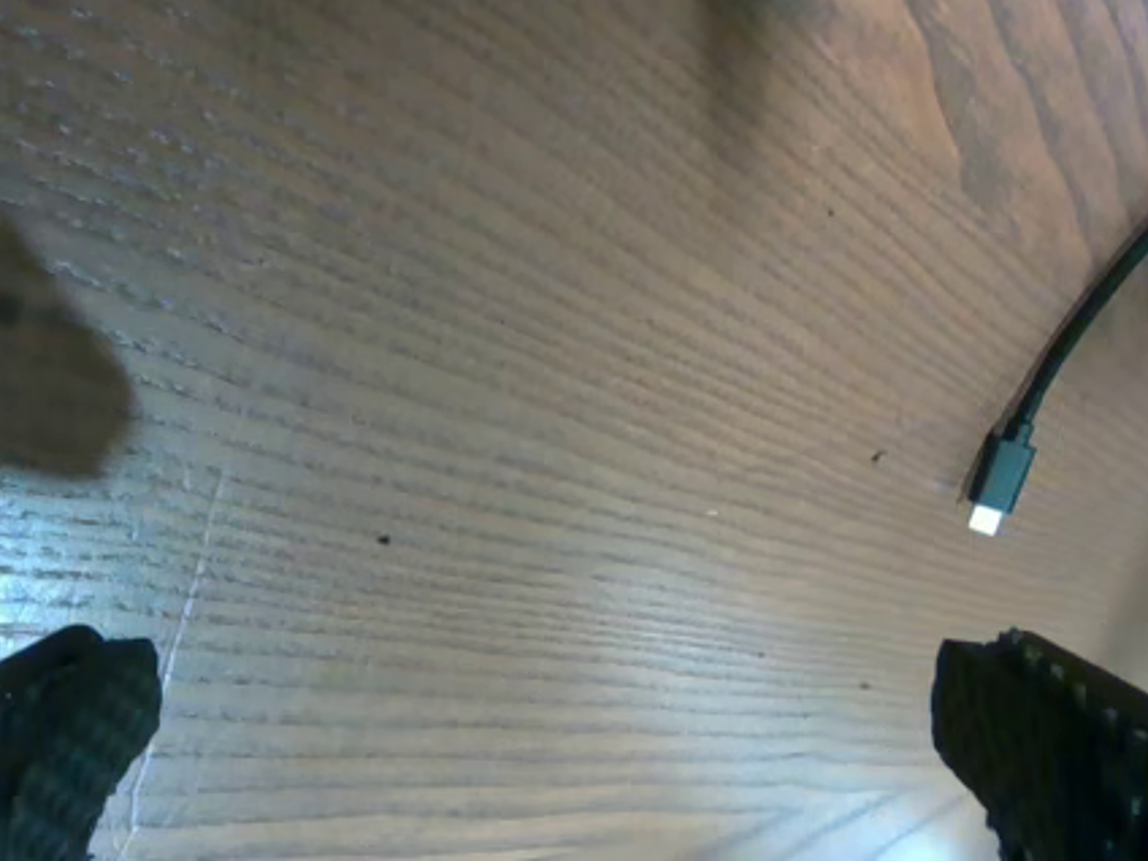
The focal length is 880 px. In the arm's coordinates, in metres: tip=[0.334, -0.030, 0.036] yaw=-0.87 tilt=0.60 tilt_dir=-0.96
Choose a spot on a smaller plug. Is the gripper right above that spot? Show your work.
Smaller plug: at (1005, 464)
Spot straight below the gripper: (360, 467)
Error right in the picture: about 0.186 m
Error up in the picture: about -0.067 m
Picture right, in the arm's axes = (cos(yaw), sin(yaw)) = (cos(-0.87), sin(-0.87)) = (0.645, -0.764)
Picture up, in the arm's axes = (-sin(yaw), cos(yaw)) = (0.764, 0.645)
Move = error right * picture right + error up * picture up = 0.186 * (0.645, -0.764) + (-0.067) * (0.764, 0.645) = (0.069, -0.185) m
Goal = tip + move = (0.334, -0.030) + (0.069, -0.185) = (0.403, -0.215) m
Length of the move = sqrt(0.069^2 + (-0.185)^2) = 0.197 m
Lined up (within 0.02 m)? 0.197 >= 0.02, so no
